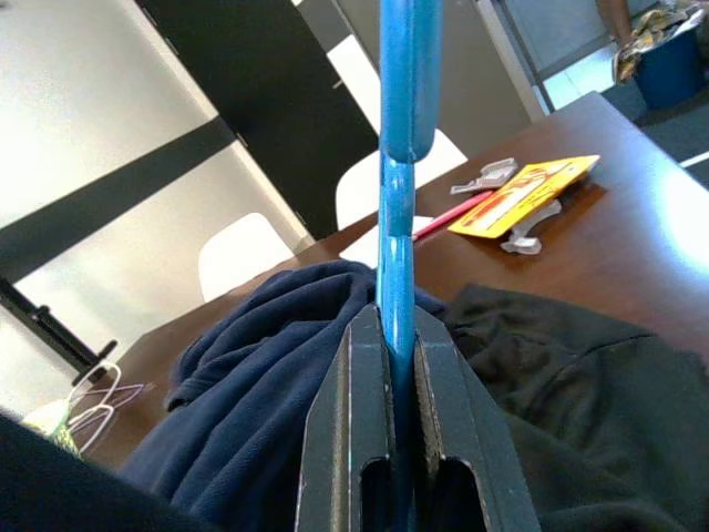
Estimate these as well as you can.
viewer distance to point x=537, y=174 = 47 cm.
the black garment at x=575, y=389 distance from lens = 23 cm.
